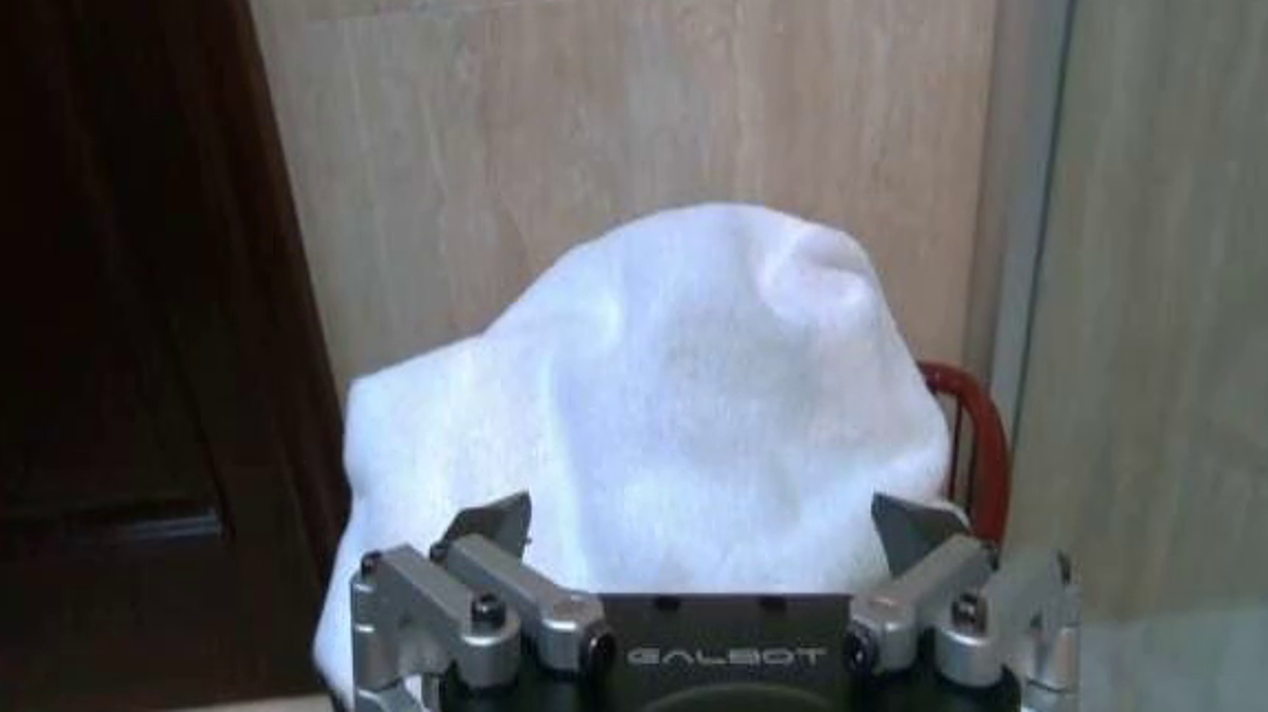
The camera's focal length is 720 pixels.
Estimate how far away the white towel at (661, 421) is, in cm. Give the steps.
Physical size ≈ 29.0 cm
Opposite edges: (354, 487), (915, 367)
Size in the image = √((915 − 354)² + (487 − 367)²) = 574 px
Distance = focal length × physical size / size in the image = 720 × 29.0 / 574 = 36.4 cm
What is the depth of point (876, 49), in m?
0.49
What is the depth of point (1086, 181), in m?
0.47
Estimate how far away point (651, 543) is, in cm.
32.3
